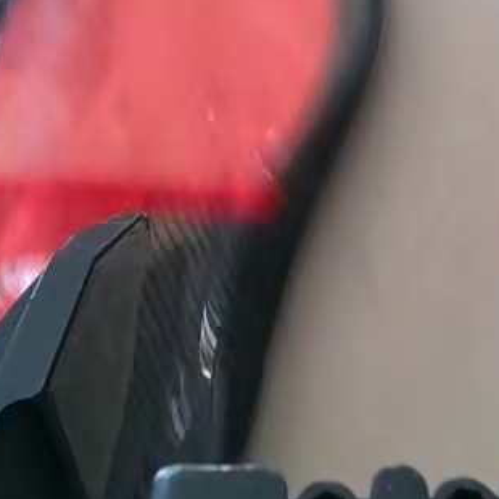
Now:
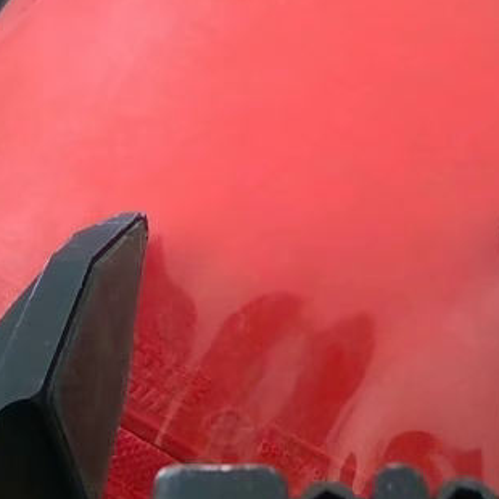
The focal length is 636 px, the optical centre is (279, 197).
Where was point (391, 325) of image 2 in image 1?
[251, 117]
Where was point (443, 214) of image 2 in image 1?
[264, 59]
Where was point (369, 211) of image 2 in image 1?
[226, 72]
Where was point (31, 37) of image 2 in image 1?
[31, 66]
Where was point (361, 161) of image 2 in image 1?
[215, 52]
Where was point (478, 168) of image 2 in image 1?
[276, 31]
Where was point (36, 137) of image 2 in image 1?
[48, 109]
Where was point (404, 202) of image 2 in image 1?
[242, 61]
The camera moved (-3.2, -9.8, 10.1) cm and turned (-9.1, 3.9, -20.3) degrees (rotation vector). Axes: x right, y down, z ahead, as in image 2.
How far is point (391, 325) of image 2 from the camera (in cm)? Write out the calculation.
Same point in image 1: (251, 117)
Lens distortion: small
Corrected for the turn = (251, 117) rotated by (9.1, -3.9, 20.3) degrees = (255, 0)
Disparity in y = 0 - 325 = -325 px
Pixels from centre = 0 - 197 = -197 px
Depth = (focal length · move down - pixels from centre · move ahead) / disparity = (636 · (-9.8) - (-197) · 10.1) / (-325) = (-6232.8 - (-1989.7)) / (-325) = -4243.1 / (-325) = 13.1 cm
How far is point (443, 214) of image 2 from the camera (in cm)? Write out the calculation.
Same point in image 1: (264, 59)
Lens distortion: small
Corrected for the turn = (264, 59) rotated by (9.1, -3.9, 20.3) degrees = (289, -54)
Disparity in y = -54 - 214 = -268 px
Pixels from centre = -54 - 197 = -251 px
Depth = (focal length · move down - pixels from centre · move ahead) / disparity = (636 · (-9.8) - (-251) · 10.1) / (-268) = (-6232.8 - (-2535.1)) / (-268) = -3697.7 / (-268) = 13.8 cm
